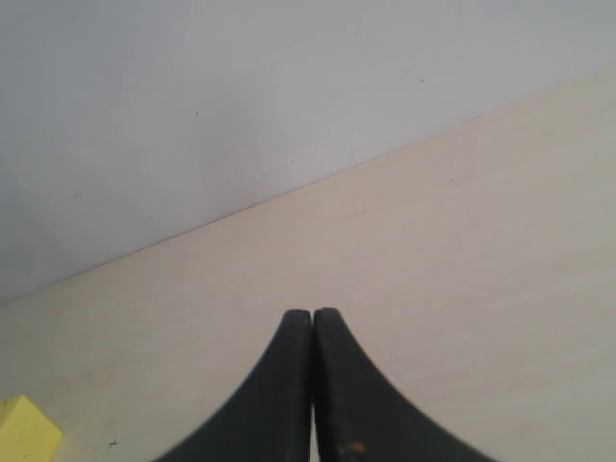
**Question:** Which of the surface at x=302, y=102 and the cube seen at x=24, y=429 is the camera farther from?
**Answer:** The farther one is the surface at x=302, y=102.

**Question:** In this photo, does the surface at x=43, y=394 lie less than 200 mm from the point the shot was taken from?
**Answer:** no

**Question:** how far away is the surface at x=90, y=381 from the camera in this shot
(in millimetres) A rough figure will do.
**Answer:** The surface at x=90, y=381 sits about 496 mm away.

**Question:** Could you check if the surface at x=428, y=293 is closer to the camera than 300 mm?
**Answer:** no

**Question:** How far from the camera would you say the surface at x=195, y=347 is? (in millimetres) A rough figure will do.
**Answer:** 471 mm, roughly.

